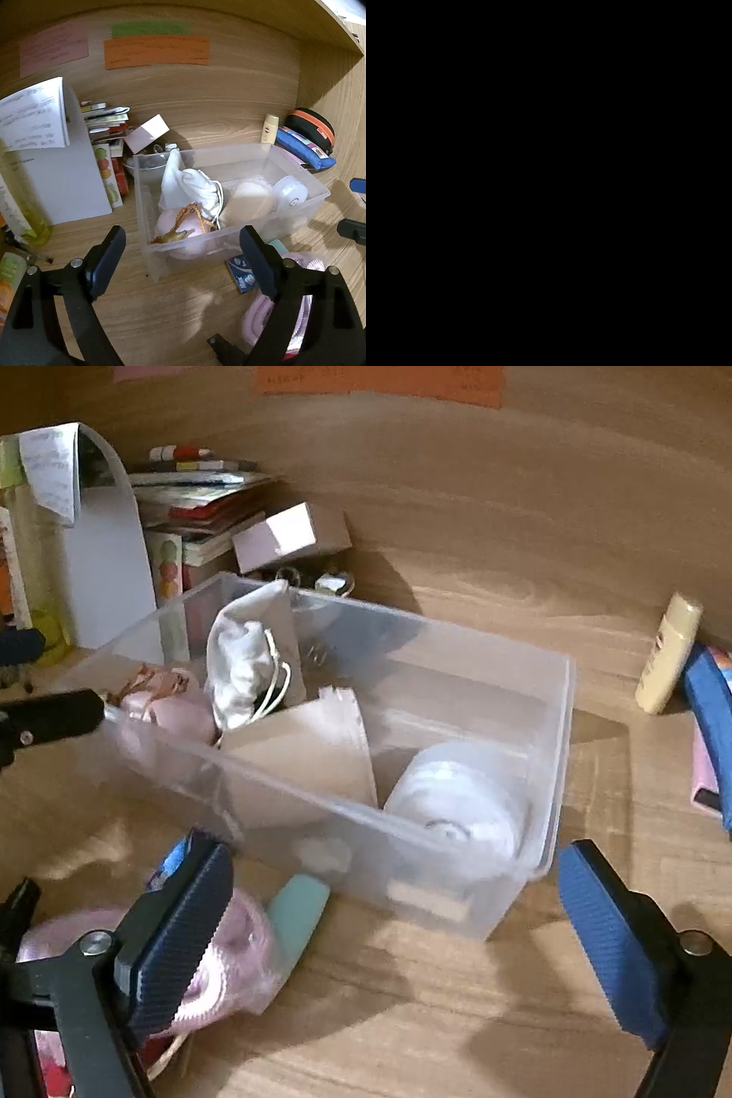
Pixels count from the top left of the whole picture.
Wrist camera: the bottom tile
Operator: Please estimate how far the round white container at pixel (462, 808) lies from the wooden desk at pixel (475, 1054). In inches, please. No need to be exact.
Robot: 4 inches
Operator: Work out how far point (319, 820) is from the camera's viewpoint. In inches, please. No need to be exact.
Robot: 7 inches
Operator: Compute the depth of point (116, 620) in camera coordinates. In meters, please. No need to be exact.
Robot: 0.36 meters
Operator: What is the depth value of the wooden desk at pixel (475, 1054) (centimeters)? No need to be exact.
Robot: 16 centimeters
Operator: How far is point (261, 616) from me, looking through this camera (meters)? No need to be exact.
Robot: 0.29 meters
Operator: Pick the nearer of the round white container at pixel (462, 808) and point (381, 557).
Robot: the round white container at pixel (462, 808)
